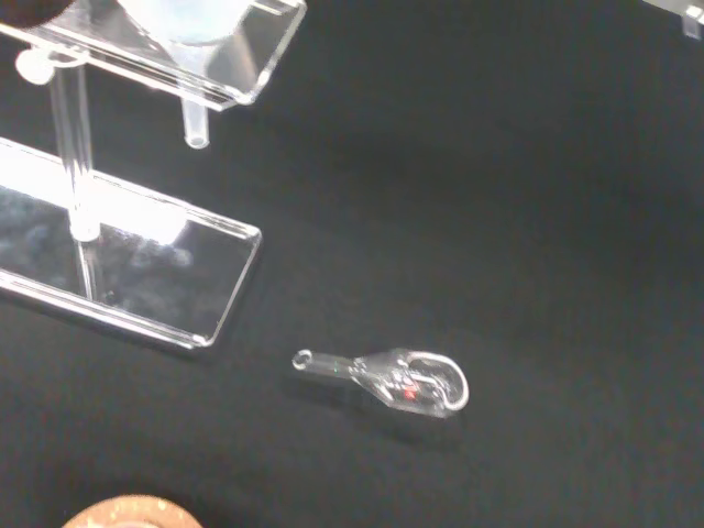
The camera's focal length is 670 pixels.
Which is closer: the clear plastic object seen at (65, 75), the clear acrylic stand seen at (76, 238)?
clear plastic object
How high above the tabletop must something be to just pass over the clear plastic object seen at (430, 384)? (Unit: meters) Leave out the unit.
0.02
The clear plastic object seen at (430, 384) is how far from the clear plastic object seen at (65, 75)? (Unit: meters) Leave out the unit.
0.26
